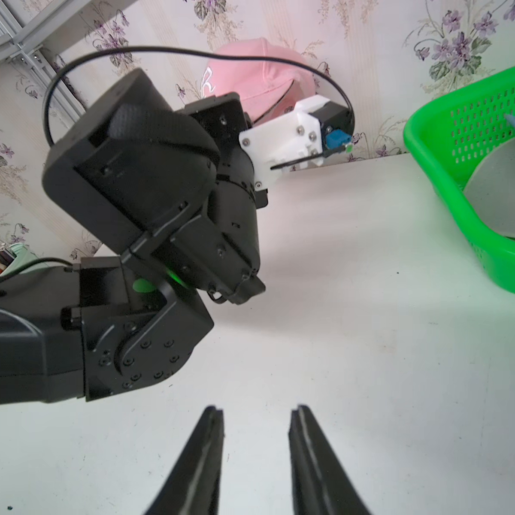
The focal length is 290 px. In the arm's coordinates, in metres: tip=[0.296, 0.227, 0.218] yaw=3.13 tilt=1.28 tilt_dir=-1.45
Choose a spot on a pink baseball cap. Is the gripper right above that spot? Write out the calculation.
Pink baseball cap: pixel (269, 84)
Going straight down, the gripper lands at: (358, 510)
Offset right in the image ≈ 0.015 m, after correcting for the viewing angle (in raw pixels, the point is left of the landing spot)
Offset up in the image ≈ 0.337 m
Image right, in the arm's axes = (cos(yaw), sin(yaw)) = (cos(3.13), sin(3.13)) = (-1.000, 0.012)
Image up, in the arm's axes = (-sin(yaw), cos(yaw)) = (-0.012, -1.000)
Move = offset right × image right + offset up × image up = 0.015 × (-1.000, 0.012) + 0.337 × (-0.012, -1.000) = (-0.019, -0.337) m
Goal = tip + move = (0.296, 0.227) + (-0.019, -0.337) = (0.277, -0.110) m
Length of the move = √((-0.019)² + (-0.337)²) = 0.338 m
Lined up (within 0.02 m)? 0.338 ≥ 0.02, so no
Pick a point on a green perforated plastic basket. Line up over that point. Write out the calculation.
Green perforated plastic basket: pixel (458, 127)
Going straight down, the gripper lands at: (358, 510)
Offset right in the image ≈ 0.220 m
Offset up in the image ≈ 0.343 m
Image right, in the arm's axes = (cos(yaw), sin(yaw)) = (cos(3.13), sin(3.13)) = (-1.000, 0.012)
Image up, in the arm's axes = (-sin(yaw), cos(yaw)) = (-0.012, -1.000)
Move = offset right × image right + offset up × image up = 0.220 × (-1.000, 0.012) + 0.343 × (-0.012, -1.000) = (-0.224, -0.340) m
Goal = tip + move = (0.296, 0.227) + (-0.224, -0.340) = (0.072, -0.113) m
Length of the move = √((-0.224)² + (-0.340)²) = 0.407 m
Lined up to begin with (within 0.02 m)? 0.407 ≥ 0.02, so no
